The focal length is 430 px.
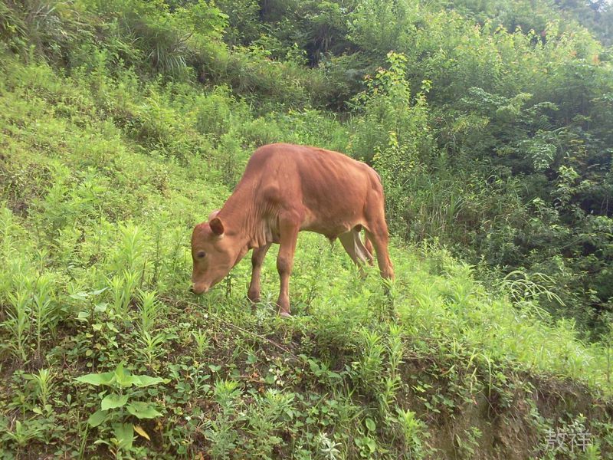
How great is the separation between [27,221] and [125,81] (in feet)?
19.9

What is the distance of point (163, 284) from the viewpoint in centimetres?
361

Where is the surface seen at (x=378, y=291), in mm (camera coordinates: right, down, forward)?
(669, 576, 4004)

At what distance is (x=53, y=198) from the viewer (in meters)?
4.20

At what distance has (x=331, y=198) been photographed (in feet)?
15.5

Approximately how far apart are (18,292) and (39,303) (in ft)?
0.65

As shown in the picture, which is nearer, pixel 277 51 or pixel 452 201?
pixel 452 201

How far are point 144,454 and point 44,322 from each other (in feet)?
3.62

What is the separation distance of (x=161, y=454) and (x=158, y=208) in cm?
441

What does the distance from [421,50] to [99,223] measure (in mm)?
12178

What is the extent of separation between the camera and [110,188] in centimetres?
646

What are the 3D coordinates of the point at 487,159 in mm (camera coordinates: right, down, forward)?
(4620, -1788, 10938)

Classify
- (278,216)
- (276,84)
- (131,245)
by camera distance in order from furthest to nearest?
(276,84) > (278,216) > (131,245)

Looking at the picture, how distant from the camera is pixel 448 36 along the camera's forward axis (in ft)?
46.6

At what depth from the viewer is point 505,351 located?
407cm

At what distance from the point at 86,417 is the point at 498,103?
37.4 feet

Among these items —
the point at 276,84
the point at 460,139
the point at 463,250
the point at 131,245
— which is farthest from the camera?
the point at 276,84

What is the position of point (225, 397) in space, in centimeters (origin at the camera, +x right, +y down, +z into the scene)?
(-51, 106, 272)

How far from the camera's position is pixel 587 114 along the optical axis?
10.9m

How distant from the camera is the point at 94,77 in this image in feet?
30.2

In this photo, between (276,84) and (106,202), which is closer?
(106,202)

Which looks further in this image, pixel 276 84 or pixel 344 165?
pixel 276 84

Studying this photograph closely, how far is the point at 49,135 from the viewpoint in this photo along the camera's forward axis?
23.0 ft
